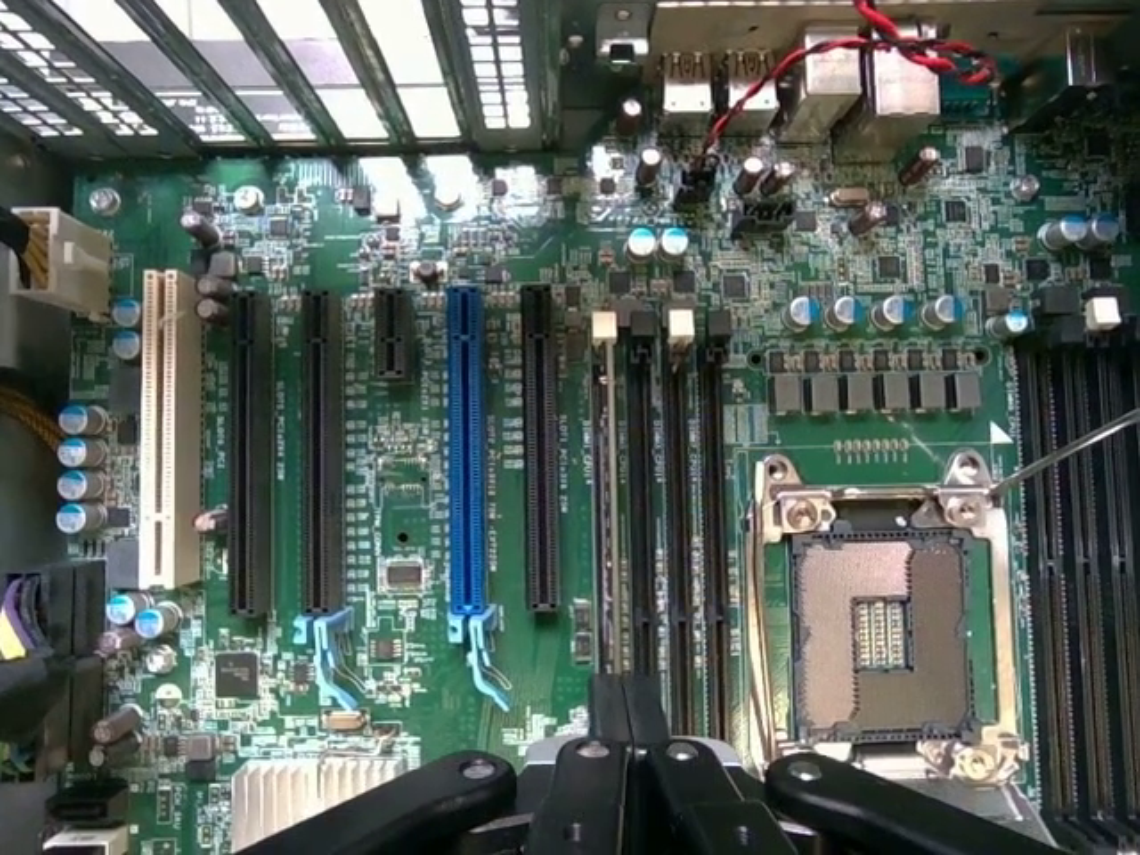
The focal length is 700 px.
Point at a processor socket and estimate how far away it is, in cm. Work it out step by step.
Location: (882, 606)
Opposite edges: (745, 617), (1014, 617)
Apparent size = 1014 - 745 = 269 px
Real size ≈ 7.9 cm
Depth = focal length · real size / apparent size = 700 · 7.9 / 269 = 20.6 cm
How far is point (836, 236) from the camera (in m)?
0.207
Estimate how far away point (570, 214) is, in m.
0.208
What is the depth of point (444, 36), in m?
0.153
